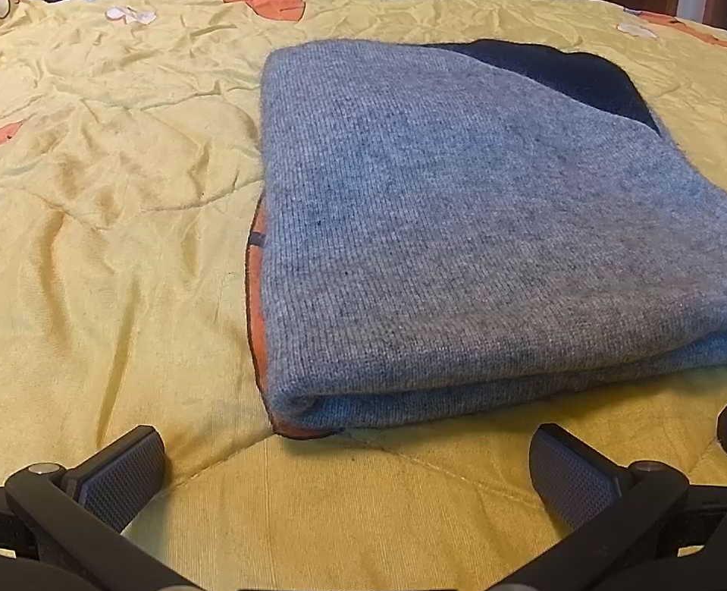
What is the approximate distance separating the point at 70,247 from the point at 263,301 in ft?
0.344

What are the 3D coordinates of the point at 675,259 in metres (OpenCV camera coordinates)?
(0.107, -0.012, 0.174)

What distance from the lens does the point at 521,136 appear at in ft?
0.727

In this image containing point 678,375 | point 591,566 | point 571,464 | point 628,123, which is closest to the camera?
point 591,566

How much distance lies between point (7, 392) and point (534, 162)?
20.9 cm

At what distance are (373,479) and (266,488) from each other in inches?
1.09

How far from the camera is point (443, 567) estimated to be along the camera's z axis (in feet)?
0.404

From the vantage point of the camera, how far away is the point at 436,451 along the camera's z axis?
148 mm

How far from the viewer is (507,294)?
163mm

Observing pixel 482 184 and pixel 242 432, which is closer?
pixel 242 432

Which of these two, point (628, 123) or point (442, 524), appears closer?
point (442, 524)

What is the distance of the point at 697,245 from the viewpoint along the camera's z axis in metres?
0.182

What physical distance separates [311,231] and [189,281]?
51mm

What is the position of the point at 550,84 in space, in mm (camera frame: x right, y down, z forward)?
(97, -108, 267)

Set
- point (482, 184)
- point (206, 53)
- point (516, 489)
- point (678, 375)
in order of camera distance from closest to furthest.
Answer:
point (516, 489)
point (678, 375)
point (482, 184)
point (206, 53)

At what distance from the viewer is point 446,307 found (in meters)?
0.157

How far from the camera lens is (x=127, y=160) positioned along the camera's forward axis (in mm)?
275

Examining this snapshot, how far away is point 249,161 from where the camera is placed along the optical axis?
0.274 m

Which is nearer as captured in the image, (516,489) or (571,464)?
(571,464)

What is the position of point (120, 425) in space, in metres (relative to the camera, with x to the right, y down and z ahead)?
(-0.070, 0.037, 0.150)

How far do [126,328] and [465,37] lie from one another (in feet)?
1.443

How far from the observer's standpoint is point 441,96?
226mm

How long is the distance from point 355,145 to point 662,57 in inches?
18.72
